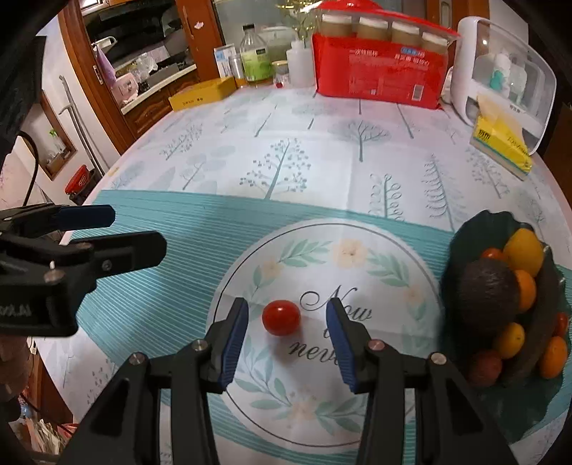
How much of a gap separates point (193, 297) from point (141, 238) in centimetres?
11.0

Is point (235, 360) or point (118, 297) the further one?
point (118, 297)

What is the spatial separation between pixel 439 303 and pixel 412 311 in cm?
2.9

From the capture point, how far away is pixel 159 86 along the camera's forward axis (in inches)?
39.25

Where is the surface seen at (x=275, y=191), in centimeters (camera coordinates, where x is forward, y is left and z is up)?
(23.9, 1.2, 6.1)

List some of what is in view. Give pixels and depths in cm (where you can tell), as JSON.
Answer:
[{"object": "yellow box", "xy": [203, 92], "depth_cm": 44.2}, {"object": "red cherry tomato", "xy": [281, 317], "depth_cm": 14.4}, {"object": "avocado", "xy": [488, 289]}, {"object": "dark green fruit bowl", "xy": [455, 243], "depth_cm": 14.9}, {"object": "yellow tissue pack", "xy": [500, 147]}, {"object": "white organizer box", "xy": [507, 82]}]

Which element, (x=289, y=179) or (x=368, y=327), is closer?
(x=368, y=327)

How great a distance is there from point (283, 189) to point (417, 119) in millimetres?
317

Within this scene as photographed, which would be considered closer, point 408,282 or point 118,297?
point 408,282

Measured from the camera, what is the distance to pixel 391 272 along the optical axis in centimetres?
17.2

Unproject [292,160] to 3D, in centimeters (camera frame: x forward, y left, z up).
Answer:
(26.6, -0.8, 11.0)

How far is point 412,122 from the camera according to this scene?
30.4cm

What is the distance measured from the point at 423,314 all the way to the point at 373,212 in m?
0.110

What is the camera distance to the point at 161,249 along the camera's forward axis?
100mm

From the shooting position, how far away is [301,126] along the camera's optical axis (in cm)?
31.5

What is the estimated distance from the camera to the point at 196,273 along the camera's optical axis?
0.196 m

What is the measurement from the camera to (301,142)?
0.288 metres

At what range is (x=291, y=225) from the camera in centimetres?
21.1
